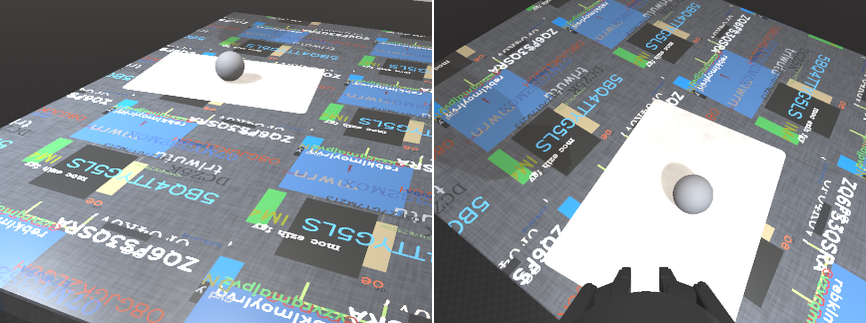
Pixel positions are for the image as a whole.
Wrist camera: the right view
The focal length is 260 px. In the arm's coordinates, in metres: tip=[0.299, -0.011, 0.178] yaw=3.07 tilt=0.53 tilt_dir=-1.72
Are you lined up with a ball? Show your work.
Ball: at (693, 194)
Going straight down, the gripper lands at: (638, 293)
Gap right in the picture ~ 0.070 m
Gap up in the picture ~ 0.115 m
Picture right, in the arm's axes = (cos(yaw), sin(yaw)) = (cos(3.07), sin(3.07)) = (-0.997, 0.072)
Picture up, in the arm's axes = (-sin(yaw), cos(yaw)) = (-0.072, -0.997)
Move = gap right * picture right + gap up * picture up = 0.070 * (-0.997, 0.072) + 0.115 * (-0.072, -0.997) = (-0.078, -0.110) m
Goal = tip + move = (0.299, -0.011) + (-0.078, -0.110) = (0.221, -0.121) m
Length of the move = sqrt((-0.078)**2 + (-0.110)**2) = 0.135 m
Lined up (within 0.02 m)? 0.135 >= 0.02, so no
